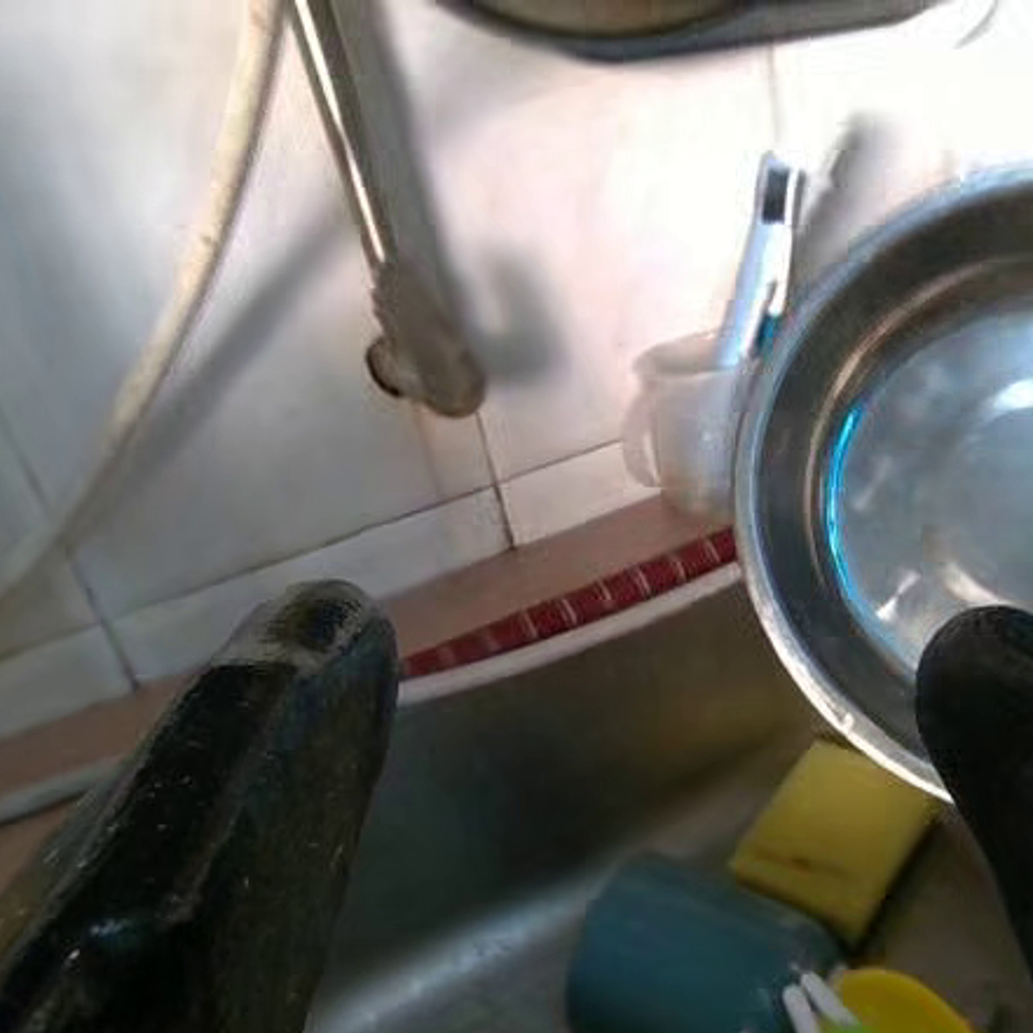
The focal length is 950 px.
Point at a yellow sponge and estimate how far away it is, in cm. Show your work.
Position in the image: (835, 835)
Endpoints: (771, 799), (896, 877)
Apparent size = sqrt((896 - 771)^2 + (877 - 799)^2) = 147 px
Actual size ≈ 6.7 cm
Depth = focal length * actual size / apparent size = 950 * 6.7 / 147 = 43.3 cm
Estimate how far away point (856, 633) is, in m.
0.203
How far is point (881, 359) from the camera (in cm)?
20.4
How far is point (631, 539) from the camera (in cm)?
47.2
